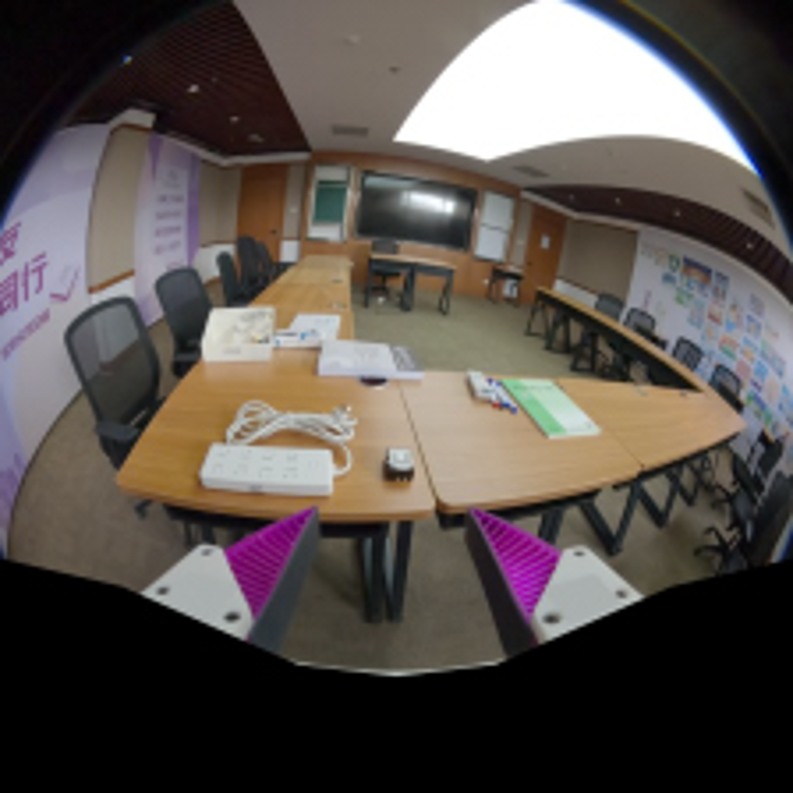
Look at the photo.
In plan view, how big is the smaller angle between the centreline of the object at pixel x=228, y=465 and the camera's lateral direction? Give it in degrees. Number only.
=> 9
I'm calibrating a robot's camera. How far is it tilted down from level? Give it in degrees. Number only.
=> 30
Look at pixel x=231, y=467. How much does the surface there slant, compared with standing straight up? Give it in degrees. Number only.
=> 90
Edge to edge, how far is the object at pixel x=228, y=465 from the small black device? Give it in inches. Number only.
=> 3.5
